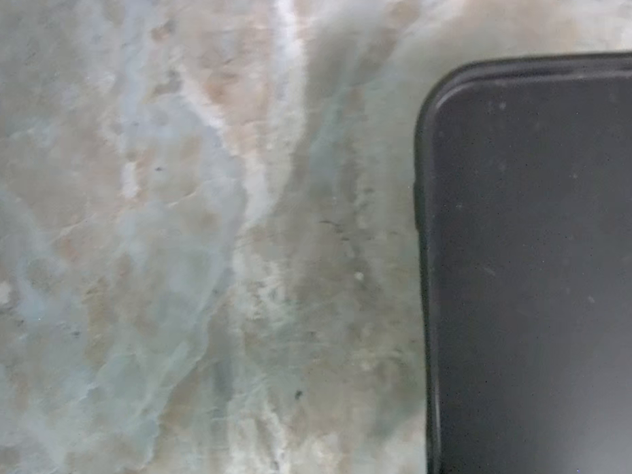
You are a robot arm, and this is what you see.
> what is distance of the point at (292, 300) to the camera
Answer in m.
0.148 metres
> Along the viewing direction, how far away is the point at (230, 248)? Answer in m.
0.153 metres
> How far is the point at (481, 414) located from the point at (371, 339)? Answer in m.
0.054 metres
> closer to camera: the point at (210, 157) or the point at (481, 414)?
the point at (481, 414)
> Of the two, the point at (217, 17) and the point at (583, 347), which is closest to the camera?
the point at (583, 347)
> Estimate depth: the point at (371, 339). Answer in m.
0.142 metres
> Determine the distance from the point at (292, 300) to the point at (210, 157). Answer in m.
0.048 metres
